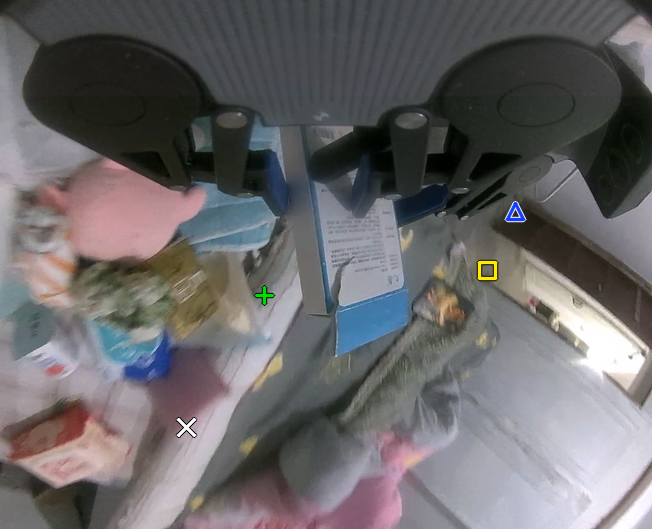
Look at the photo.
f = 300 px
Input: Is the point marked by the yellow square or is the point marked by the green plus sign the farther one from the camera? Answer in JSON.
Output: {"result": "point marked by the yellow square"}
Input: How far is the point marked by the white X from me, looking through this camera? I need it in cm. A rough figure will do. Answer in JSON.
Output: {"result_cm": 30}
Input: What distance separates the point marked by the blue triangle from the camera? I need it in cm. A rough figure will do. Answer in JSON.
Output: {"result_cm": 232}
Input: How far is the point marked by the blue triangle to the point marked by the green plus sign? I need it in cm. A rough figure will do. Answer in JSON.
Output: {"result_cm": 278}
